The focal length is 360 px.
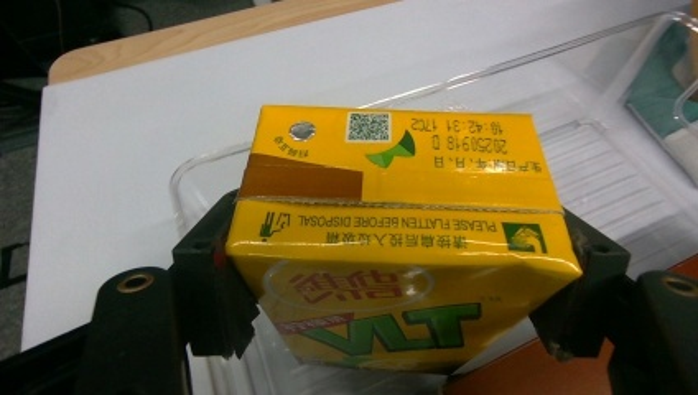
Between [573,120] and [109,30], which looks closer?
[573,120]

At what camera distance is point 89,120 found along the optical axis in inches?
10.05

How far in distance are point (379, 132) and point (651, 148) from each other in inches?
9.67

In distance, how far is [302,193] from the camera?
0.07 m

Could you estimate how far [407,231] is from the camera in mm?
70

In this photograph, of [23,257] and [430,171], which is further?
[23,257]

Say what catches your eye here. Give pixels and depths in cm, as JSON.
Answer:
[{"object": "yellow drink carton", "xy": [395, 237], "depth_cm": 7.0}]

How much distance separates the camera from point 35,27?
1.07 m

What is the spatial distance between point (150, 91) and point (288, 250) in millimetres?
261

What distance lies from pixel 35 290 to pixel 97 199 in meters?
0.06

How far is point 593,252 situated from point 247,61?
0.28 meters

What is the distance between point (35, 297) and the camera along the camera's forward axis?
18.9 cm

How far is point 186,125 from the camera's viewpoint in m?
0.25

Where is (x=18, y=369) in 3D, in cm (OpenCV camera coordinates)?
(-5.6, 2.9, 6.0)

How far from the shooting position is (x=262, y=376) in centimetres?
16.7

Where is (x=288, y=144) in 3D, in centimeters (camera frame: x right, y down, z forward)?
(-1.4, -1.2, 8.2)

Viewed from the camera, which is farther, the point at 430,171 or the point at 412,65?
the point at 412,65

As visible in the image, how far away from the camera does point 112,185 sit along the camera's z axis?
8.91 inches
